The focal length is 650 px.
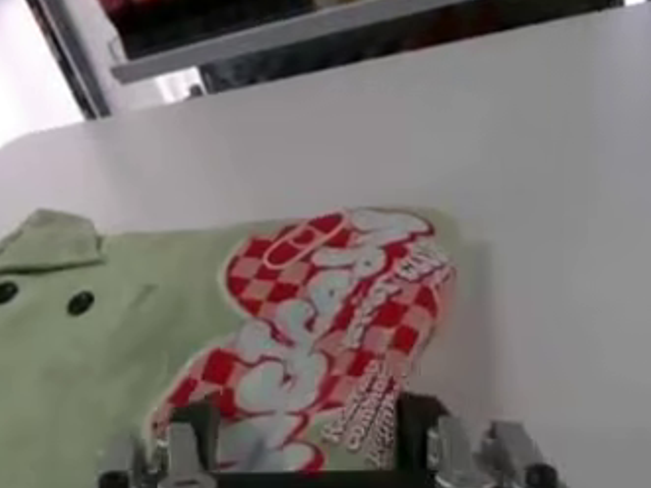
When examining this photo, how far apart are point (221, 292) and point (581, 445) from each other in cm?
16.4

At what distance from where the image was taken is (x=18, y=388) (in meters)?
0.283

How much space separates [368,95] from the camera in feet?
1.625

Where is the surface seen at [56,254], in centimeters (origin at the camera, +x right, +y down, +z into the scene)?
(-16.1, 0.6, 37.6)

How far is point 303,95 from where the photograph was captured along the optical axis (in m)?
0.542

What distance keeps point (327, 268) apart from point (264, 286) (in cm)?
3.0

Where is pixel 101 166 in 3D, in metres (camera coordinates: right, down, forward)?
(-0.200, -0.069, 0.565)

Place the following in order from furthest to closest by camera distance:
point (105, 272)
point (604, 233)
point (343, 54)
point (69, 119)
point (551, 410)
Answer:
point (69, 119), point (343, 54), point (105, 272), point (604, 233), point (551, 410)

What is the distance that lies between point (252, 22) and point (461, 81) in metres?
0.782

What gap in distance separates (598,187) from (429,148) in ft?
0.368

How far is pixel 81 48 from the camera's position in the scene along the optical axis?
2.068 meters

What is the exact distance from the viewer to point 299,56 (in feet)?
4.454

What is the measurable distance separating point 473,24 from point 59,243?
95.1cm

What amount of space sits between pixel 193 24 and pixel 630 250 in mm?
1090

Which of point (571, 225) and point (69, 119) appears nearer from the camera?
point (571, 225)

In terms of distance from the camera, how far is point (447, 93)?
45.1cm

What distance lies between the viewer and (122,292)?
325mm

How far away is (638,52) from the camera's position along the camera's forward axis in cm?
41.0

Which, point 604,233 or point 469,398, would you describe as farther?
point 604,233

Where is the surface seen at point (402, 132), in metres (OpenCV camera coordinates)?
(0.049, -0.072, 0.423)

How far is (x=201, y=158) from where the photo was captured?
50.0 centimetres

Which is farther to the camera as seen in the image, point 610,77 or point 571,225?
point 610,77

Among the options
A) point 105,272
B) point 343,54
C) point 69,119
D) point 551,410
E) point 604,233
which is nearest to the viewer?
point 551,410
